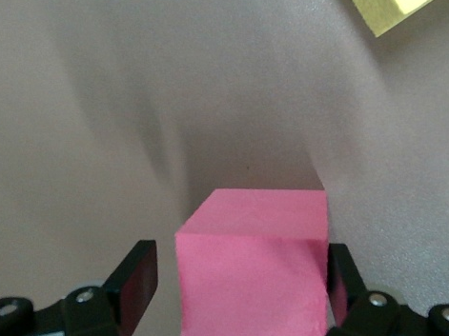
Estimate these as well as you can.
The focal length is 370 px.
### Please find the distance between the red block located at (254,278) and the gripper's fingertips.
~0.027 m

